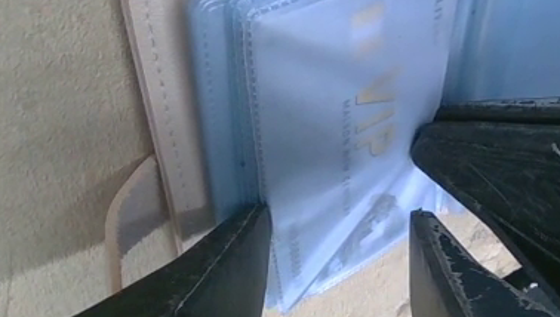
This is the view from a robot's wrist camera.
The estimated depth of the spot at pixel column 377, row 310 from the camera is 23.2 cm.
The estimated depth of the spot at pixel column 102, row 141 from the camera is 13.4 cm.
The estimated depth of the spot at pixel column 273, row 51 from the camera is 12.4 cm.
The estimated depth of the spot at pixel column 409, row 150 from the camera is 16.8 cm.
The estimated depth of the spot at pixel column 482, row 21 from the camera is 15.3 cm.
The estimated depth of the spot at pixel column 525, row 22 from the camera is 15.4 cm.
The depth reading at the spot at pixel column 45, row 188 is 13.5 cm.
